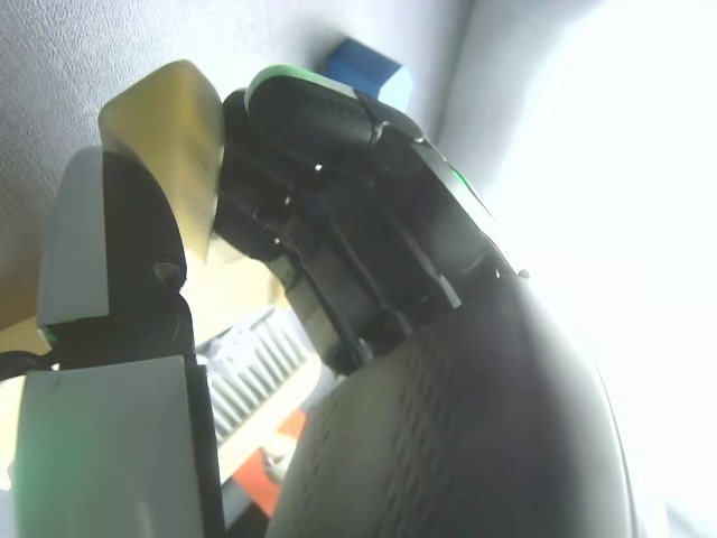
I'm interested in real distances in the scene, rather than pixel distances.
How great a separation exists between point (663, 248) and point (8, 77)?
443mm

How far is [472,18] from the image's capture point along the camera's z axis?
28.6cm

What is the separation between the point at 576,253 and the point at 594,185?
88 millimetres

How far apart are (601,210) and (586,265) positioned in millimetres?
74

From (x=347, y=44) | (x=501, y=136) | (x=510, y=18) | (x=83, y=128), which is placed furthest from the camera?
(x=501, y=136)

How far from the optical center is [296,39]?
0.17 metres

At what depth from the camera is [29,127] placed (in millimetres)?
111

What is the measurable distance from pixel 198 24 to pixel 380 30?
116mm

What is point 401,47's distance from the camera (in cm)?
24.0

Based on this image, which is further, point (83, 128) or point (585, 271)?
point (585, 271)

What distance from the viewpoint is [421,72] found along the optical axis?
0.28m

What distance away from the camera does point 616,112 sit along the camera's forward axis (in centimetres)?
28.1

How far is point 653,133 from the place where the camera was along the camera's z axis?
278 millimetres

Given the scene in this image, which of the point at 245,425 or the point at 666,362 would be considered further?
the point at 666,362

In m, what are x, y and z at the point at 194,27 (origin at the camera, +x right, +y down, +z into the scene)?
(-0.070, -0.095, 0.134)

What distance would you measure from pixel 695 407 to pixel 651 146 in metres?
0.36

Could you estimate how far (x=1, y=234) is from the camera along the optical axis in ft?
0.40

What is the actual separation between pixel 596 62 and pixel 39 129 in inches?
12.60

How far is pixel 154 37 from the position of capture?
12.6 cm

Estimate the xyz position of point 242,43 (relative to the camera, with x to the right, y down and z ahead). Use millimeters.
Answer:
(-59, -101, 152)

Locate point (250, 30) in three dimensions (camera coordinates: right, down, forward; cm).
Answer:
(-5.5, -10.6, 15.2)

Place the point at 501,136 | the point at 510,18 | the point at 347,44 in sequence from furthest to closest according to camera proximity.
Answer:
the point at 501,136 → the point at 510,18 → the point at 347,44

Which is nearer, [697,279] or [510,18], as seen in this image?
[510,18]
